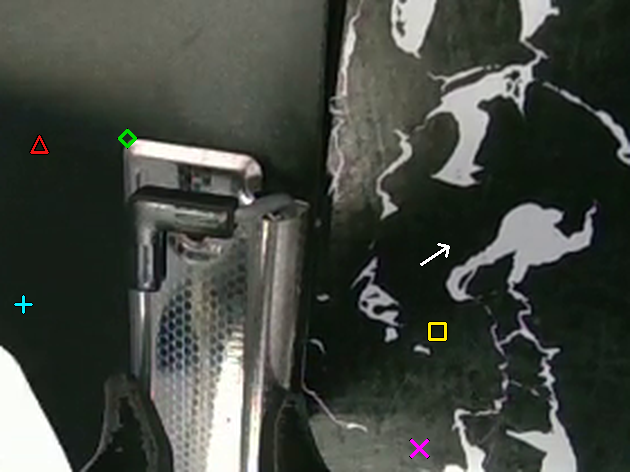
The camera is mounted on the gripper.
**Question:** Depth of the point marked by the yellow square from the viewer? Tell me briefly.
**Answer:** About 13.7 cm from the camera.

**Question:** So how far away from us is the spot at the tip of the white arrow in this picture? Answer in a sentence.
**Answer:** The spot at the tip of the white arrow sits about 13.1 cm away.

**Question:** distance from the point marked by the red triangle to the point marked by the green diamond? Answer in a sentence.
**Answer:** I'd say 1.4 cm.

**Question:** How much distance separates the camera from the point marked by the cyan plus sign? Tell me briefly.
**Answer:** About 14.7 cm.

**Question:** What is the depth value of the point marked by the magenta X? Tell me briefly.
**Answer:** Close to 14.8 cm.

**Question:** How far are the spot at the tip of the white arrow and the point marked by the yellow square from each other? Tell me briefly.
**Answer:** About 1.5 cm.

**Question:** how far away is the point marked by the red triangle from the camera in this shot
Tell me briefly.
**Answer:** 13.7 cm.

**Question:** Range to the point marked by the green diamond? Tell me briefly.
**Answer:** Estimated at 13.6 cm.

